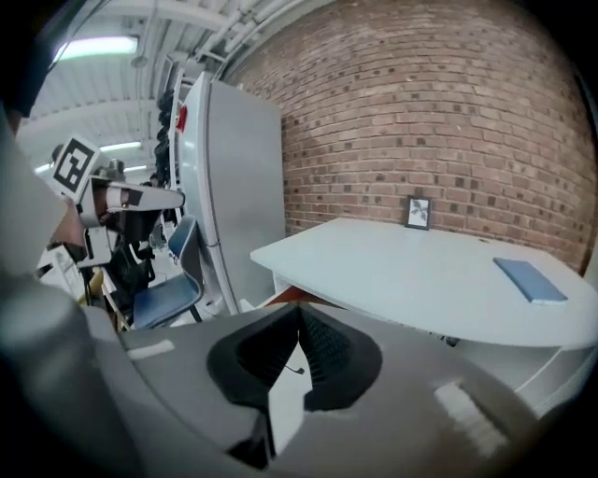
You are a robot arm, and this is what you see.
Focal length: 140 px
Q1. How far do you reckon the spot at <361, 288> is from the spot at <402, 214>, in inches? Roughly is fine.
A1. 22 in

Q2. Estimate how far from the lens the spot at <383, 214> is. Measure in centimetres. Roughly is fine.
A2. 64 cm

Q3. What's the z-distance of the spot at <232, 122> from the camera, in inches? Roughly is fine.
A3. 22 in

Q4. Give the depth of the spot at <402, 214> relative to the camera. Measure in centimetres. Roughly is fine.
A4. 58 cm

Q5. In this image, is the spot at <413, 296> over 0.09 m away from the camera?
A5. Yep

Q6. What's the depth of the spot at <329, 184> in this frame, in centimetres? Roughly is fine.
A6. 78 cm

